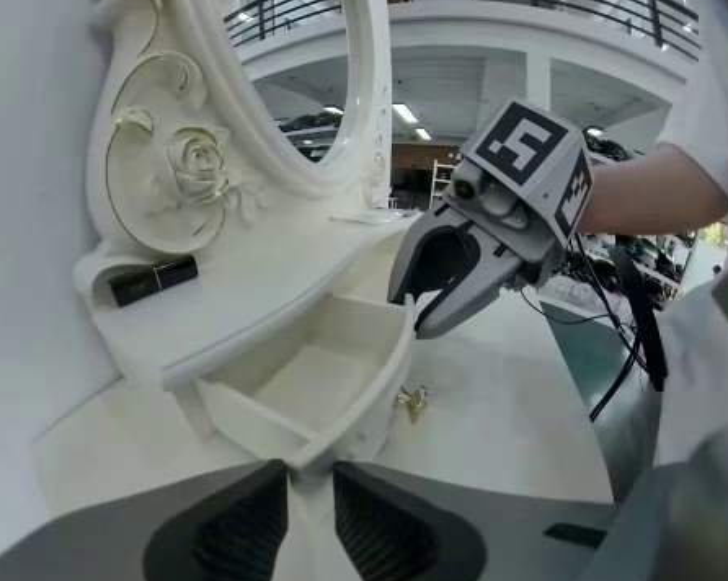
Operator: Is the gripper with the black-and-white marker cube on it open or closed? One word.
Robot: Open
Operator: Distance of the small brass knob at (410, 402) from camera < 30 cm?
Robot: yes
Operator: Tell me the distance between pixel (206, 150) and the small brass knob at (410, 402). In centimetres, please. No need to be exact.
Robot: 28
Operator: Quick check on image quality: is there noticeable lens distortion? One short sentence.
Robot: Yes, the wide-angle lens visibly bends straight lines.
Operator: I'd like the distance from the camera to pixel (306, 108). In centimetres, please. No need to be exact.
Robot: 400
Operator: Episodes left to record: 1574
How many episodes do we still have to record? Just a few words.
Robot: 1574 episodes
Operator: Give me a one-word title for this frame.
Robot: Vanity
